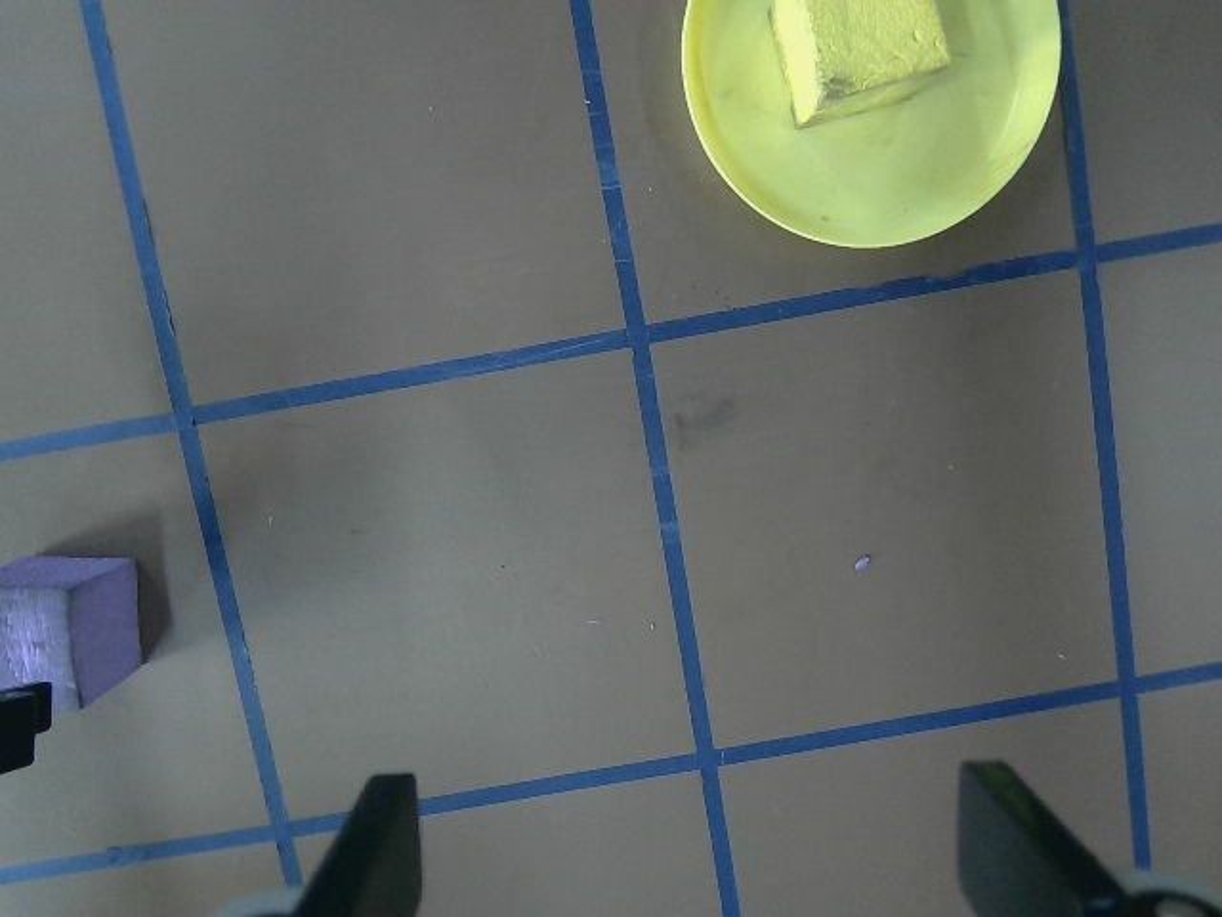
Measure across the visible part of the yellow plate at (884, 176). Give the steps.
Actual size ≈ 17.3 cm
Edges: (694, 124), (1043, 124)
Size in the image = 1043 - 694 = 349 px
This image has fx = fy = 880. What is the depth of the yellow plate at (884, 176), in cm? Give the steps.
Distance = focal length · actual size / size in the image = 880 · 17.3 / 349 = 43.6 cm
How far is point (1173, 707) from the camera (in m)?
0.498
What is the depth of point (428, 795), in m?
0.501
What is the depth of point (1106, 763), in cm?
50.2
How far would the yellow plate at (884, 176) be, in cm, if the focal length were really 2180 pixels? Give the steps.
Distance = focal length · actual size / size in the image = 2180 · 17.3 / 349 = 108.1 cm
